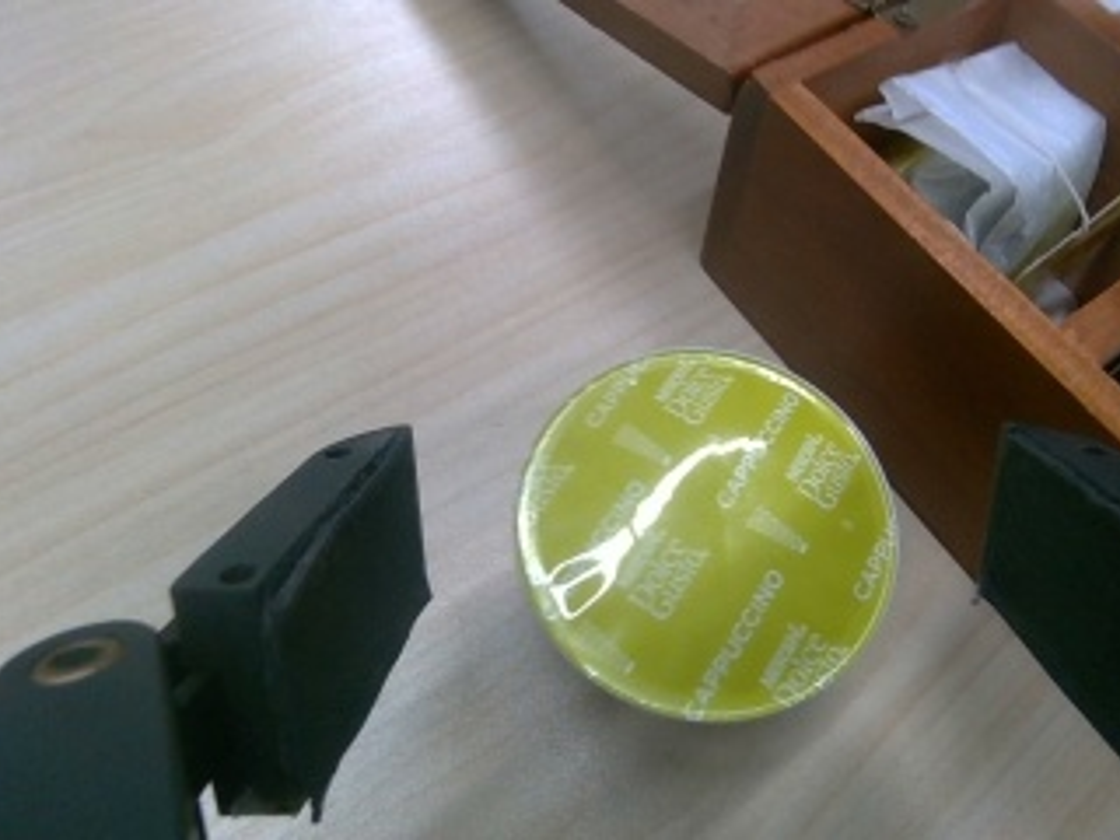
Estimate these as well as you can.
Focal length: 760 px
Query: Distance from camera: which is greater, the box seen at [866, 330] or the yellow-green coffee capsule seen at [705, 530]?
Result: The box is further away.
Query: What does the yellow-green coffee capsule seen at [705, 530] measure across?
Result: I'd estimate 5.2 cm.
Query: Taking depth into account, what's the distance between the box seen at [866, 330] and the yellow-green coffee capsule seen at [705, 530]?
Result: Somewhere around 5.1 cm.
